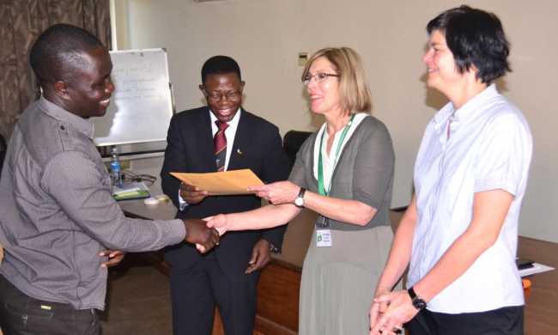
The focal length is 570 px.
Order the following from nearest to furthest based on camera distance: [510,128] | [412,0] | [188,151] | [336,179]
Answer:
[510,128] → [336,179] → [188,151] → [412,0]

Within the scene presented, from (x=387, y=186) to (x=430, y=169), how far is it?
475 millimetres

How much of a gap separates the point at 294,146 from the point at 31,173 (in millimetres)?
3060

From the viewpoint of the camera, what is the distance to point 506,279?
1528 millimetres

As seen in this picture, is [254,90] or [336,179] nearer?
[336,179]

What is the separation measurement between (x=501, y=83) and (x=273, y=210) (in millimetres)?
2553

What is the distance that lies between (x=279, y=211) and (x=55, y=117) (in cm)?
101

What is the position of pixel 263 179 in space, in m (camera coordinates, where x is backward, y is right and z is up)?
(-2.64, -0.07, -0.06)

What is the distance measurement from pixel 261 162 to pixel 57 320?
1114 millimetres

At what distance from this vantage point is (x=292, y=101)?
227 inches

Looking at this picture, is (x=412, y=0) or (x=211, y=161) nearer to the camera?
(x=211, y=161)

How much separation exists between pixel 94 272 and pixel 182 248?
638 mm

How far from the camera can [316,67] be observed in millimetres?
2275

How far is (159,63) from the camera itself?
20.6 ft

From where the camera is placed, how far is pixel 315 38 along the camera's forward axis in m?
5.43

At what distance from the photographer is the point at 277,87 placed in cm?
591

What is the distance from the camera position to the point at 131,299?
4664mm

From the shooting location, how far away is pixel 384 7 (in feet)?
15.9

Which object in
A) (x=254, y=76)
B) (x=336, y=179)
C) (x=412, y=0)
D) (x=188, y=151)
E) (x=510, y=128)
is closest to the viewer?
(x=510, y=128)

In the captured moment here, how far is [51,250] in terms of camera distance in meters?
1.77

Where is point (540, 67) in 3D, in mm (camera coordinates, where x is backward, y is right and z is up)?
(-3988, 1833, 701)

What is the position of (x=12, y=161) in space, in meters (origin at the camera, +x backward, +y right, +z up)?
(-1.82, -0.85, 0.02)

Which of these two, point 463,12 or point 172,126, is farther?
point 172,126
